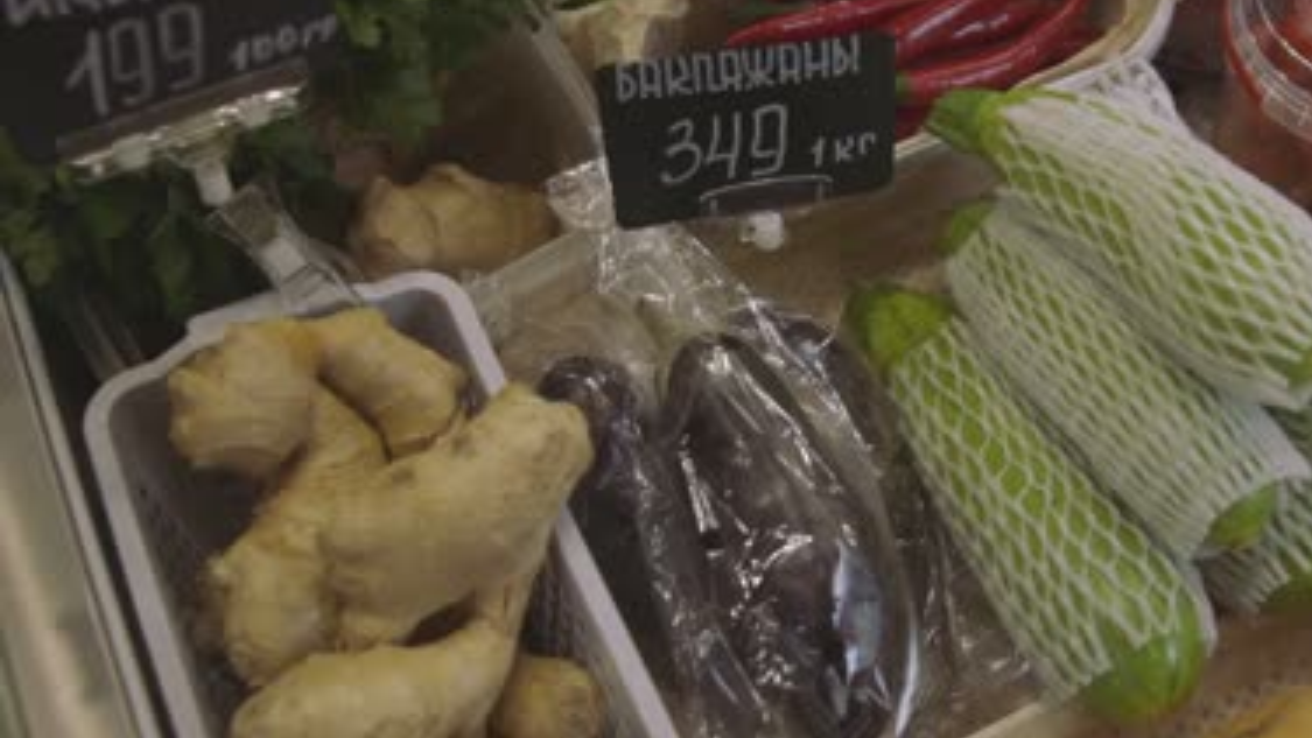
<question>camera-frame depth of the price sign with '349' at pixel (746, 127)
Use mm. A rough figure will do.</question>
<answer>The z-distance from the camera to the price sign with '349' at pixel (746, 127) is 927mm.</answer>
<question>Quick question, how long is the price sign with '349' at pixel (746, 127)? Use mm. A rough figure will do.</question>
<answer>Physically, the price sign with '349' at pixel (746, 127) is about 113mm in length.</answer>
